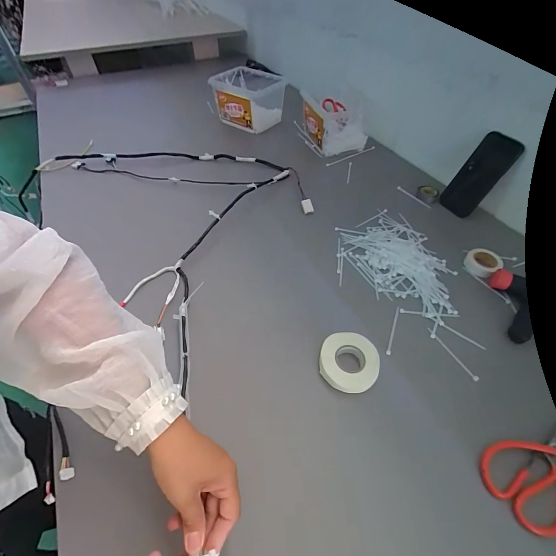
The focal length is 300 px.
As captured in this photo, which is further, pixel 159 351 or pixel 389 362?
pixel 389 362

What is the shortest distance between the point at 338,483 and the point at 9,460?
451 millimetres

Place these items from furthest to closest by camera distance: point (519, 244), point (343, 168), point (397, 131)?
point (397, 131) → point (343, 168) → point (519, 244)

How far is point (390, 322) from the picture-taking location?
0.493m

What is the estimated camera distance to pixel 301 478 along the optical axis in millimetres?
502

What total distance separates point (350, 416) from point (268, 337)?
190mm

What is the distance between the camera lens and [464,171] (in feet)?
2.131

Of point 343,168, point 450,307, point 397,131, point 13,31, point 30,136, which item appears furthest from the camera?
point 13,31

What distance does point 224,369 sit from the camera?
0.507 meters

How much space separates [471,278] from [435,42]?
0.779 meters

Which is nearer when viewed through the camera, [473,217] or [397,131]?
[473,217]

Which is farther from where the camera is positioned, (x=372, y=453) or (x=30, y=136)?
(x=30, y=136)

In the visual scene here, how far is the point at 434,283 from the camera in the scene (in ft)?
1.760

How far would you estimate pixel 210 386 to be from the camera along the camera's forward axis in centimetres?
50.6

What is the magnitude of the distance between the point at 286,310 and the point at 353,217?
264 mm

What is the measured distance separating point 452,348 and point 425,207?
354 mm

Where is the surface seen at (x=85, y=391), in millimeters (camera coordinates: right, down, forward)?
(-170, 100, 268)

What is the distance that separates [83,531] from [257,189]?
62.7 centimetres

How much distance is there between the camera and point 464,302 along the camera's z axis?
1.687 ft

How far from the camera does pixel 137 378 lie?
274 mm

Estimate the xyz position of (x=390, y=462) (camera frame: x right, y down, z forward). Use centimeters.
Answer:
(17.9, 29.4, 48.1)

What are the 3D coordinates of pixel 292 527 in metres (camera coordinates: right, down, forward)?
(0.022, 0.390, 0.471)

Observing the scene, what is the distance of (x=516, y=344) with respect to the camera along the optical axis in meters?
0.465
